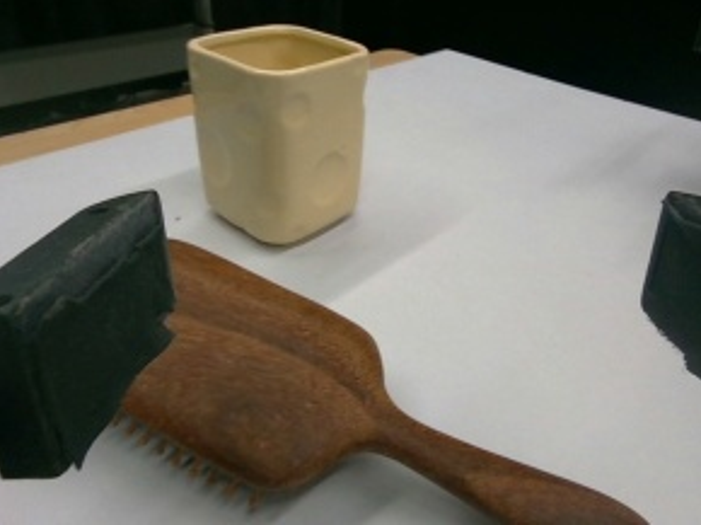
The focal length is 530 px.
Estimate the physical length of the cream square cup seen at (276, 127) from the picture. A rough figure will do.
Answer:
142 mm
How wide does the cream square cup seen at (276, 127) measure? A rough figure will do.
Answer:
98 mm
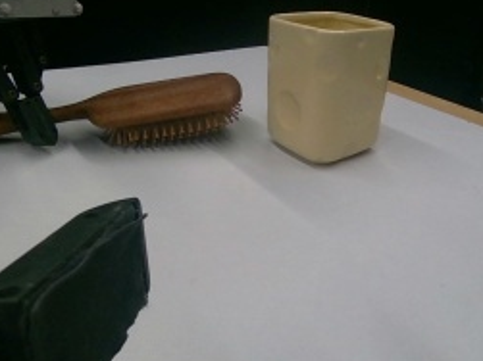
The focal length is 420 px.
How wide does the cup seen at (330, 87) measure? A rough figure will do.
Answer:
97 mm
